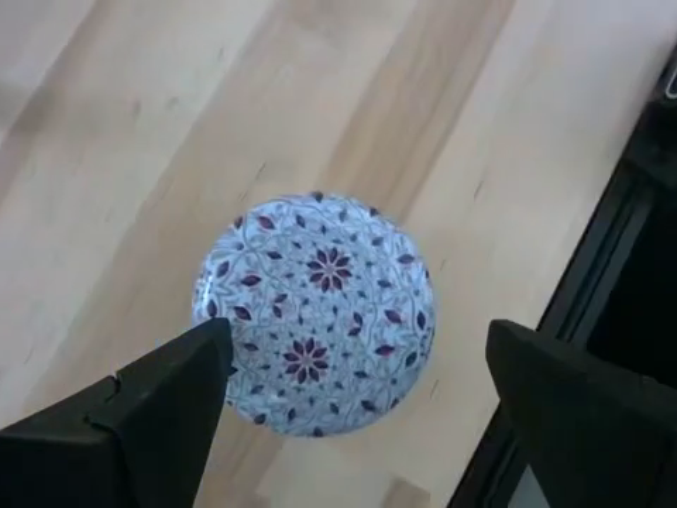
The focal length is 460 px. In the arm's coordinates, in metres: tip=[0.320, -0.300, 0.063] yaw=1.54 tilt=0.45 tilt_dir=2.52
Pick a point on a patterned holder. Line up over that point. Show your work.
Patterned holder: at (316, 313)
Where the gripper would land: (353, 335)
Offset right in the picture: about -0.009 m
Offset up in the picture: about 0.006 m
Picture right, in the arm's axes = (cos(yaw), sin(yaw)) = (cos(1.54), sin(1.54)) = (0.031, 1.000)
Picture up, in the arm's axes = (-sin(yaw), cos(yaw)) = (-1.000, 0.031)
Move = offset right * picture right + offset up * picture up = -0.009 * (0.031, 1.000) + 0.006 * (-1.000, 0.031) = (-0.006, -0.009) m
Target = tip + move = (0.320, -0.300) + (-0.006, -0.009) = (0.314, -0.309) m
Length of the move = sqrt((-0.006)^2 + (-0.009)^2) = 0.011 m
Already lined up (within 0.02 m)? 0.011 < 0.02, so yes
